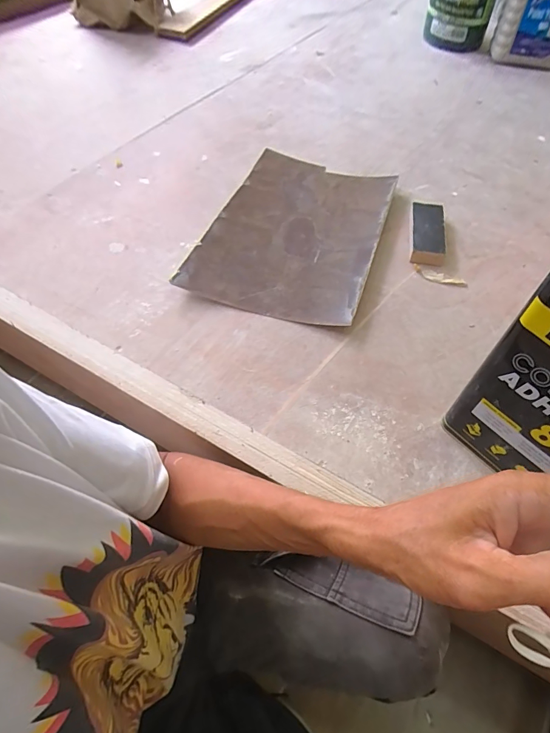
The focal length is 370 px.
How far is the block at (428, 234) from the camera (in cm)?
60.6
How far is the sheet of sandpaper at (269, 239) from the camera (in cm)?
59.0
